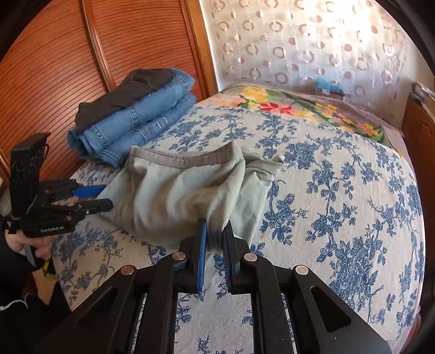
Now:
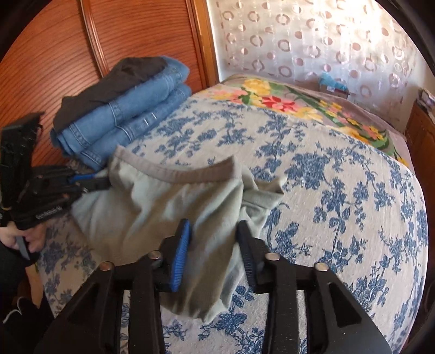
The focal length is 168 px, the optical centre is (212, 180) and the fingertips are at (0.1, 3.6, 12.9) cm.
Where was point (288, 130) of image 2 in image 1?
[281, 126]
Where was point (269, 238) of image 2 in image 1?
[271, 206]
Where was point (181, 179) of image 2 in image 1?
[189, 164]
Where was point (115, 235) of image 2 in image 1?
[135, 216]
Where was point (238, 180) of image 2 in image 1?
[239, 159]
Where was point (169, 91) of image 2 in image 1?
[178, 98]
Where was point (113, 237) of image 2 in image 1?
[133, 217]
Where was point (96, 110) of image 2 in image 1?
[116, 114]
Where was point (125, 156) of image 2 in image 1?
[138, 152]
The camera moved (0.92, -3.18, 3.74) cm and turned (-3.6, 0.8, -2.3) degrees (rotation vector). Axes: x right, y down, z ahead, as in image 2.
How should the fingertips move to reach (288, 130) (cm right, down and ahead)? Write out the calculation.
Match in image 1: (281, 126)
Lens distortion: too large to triangulate
Depth by eye ≈ 22.6 cm
Right of the camera ≈ 11.3 cm
Down from the camera ≈ -7.4 cm
Offset = (right, down, depth) - fingertips = (11.3, -7.4, 22.6) - (0.1, 3.6, 12.9) = (11.2, -11.0, 9.7) cm
Between the fingers? no
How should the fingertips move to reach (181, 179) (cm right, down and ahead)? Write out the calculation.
Match in image 1: (189, 164)
Lens distortion: small
Corrected for the turn = (189, 164) rotated by (3.6, -0.8, 2.3) degrees = (187, 152)
Parallax in y = 152 - 179 = -27 px
Pixels from centre = 152 - 180 = -28 px
Depth = (focal length · move down - pixels from centre · move ahead) / parallax = (168 · (-3.18) - (-28) · 3.74) / (-27) = (-534.24 - (-104.72)) / (-27) = -429.52 / (-27) = 15.9 cm
Right of the camera = (x - centre x) · depth / focal length = (181 - 212) · 15.9 / 168 = -2.9 cm
Down from the camera = (y - centre y) · depth / focal length = (179 - 180) · 15.9 / 168 = -0.1 cm
Offset = (right, down, depth) - fingertips = (-2.9, -0.1, 15.9) - (0.1, 3.6, 12.9) = (-3.0, -3.7, 3.0) cm
Between the fingers? no
